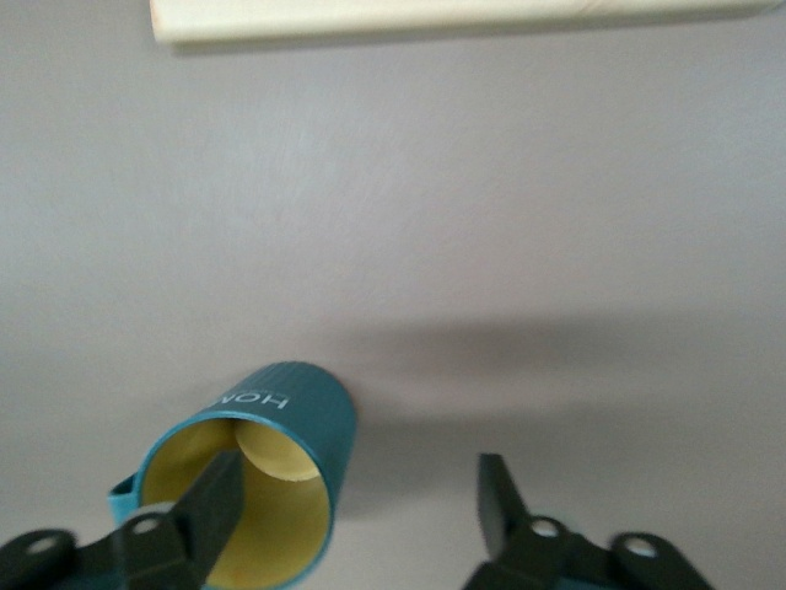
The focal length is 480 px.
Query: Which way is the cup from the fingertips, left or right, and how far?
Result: Just about 3.3 centimetres left.
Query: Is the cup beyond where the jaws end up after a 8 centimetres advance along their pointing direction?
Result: nope
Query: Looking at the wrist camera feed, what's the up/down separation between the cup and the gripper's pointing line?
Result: I'd say 0.6 centimetres up.
